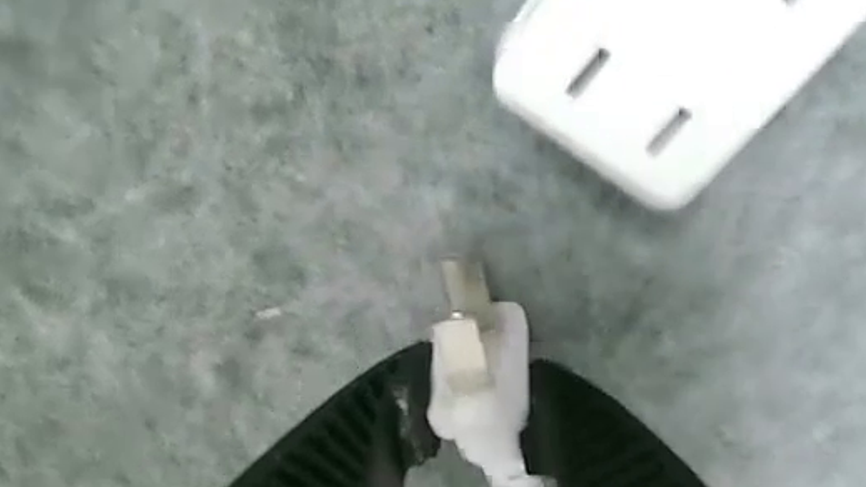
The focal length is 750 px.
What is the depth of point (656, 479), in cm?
9.6
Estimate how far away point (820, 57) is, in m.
0.086
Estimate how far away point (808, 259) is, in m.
0.119
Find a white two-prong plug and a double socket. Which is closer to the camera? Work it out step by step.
White two-prong plug: at (481, 411), depth ~ 10.9 cm
Double socket: at (735, 0), depth ~ 8.3 cm
Comparison: 8.3 < 10.9
Closer: double socket
